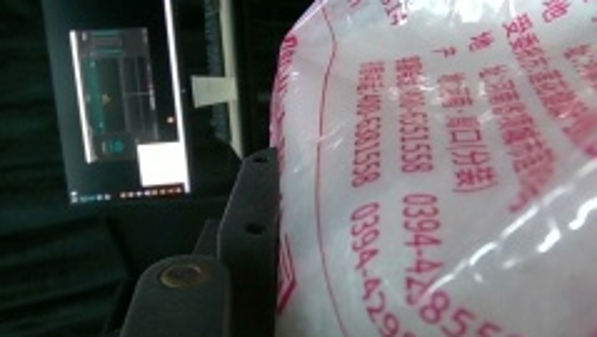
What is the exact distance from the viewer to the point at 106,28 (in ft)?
5.966

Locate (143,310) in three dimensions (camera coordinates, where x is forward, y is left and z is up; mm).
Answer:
(71, 20, -18)

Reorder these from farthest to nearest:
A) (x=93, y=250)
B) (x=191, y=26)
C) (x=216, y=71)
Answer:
(x=93, y=250) > (x=191, y=26) > (x=216, y=71)

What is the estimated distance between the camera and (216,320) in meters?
0.068

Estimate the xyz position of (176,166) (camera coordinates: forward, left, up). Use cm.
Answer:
(190.7, 41.9, 0.6)

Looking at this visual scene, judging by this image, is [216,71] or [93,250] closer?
[216,71]

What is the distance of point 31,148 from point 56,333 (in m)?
0.822

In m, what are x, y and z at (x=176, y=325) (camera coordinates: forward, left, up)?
(0.067, 0.015, -0.020)

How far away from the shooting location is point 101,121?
6.129 feet

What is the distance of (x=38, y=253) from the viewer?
7.730 feet

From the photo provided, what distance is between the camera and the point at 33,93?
224.1 cm

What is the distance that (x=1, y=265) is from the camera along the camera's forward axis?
92.54 inches

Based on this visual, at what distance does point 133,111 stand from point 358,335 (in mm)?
1892

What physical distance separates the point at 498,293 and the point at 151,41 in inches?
74.49

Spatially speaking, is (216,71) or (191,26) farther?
(191,26)

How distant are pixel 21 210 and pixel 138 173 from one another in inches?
29.53

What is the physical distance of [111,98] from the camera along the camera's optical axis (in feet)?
6.092

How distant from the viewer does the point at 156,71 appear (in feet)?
6.070

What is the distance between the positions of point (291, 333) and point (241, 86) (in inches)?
50.60

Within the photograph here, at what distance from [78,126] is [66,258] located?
773 mm

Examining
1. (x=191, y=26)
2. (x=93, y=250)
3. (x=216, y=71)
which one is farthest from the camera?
(x=93, y=250)

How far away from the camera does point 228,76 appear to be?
146.2 centimetres

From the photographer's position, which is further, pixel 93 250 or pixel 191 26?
pixel 93 250
